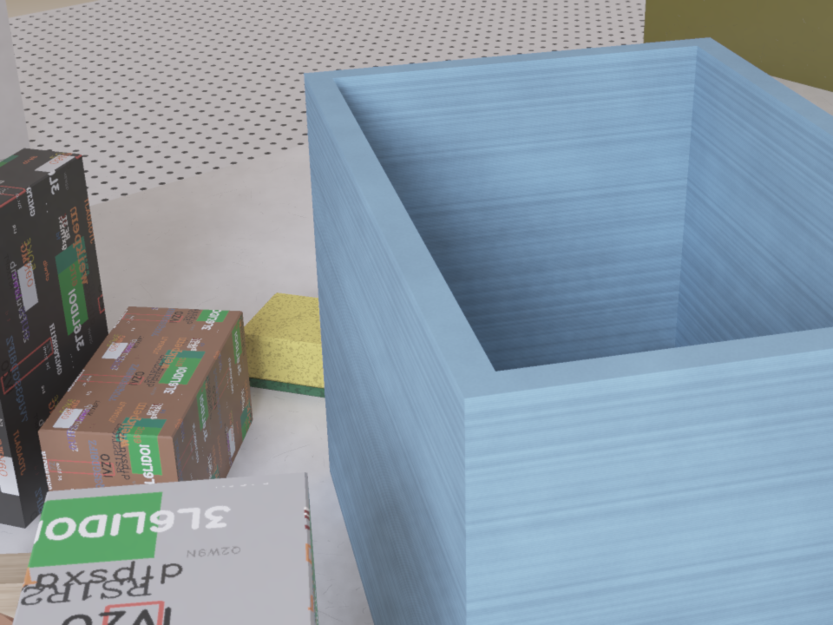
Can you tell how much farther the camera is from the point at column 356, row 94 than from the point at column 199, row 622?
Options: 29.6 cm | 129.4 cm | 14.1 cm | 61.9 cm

29.6 cm

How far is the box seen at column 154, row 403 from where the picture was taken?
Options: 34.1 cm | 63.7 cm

63.7 cm

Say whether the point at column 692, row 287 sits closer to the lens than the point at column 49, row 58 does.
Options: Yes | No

Yes

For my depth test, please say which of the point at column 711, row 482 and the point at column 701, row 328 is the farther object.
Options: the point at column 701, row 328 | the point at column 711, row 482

the point at column 701, row 328

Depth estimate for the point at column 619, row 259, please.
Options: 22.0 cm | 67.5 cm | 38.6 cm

67.5 cm

